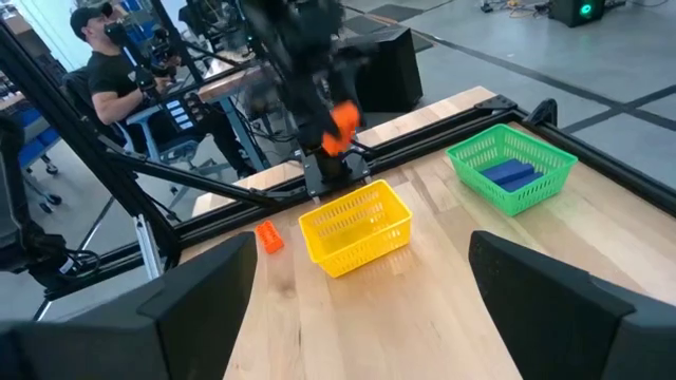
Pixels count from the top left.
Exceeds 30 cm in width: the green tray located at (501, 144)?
no
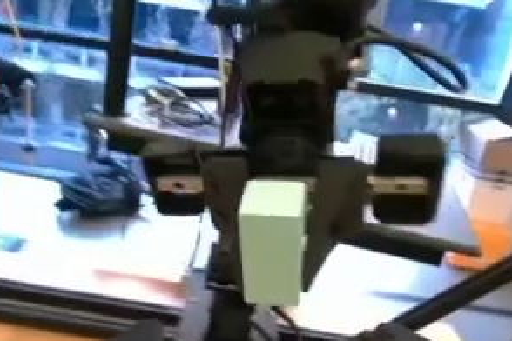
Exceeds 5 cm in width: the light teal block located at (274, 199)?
no
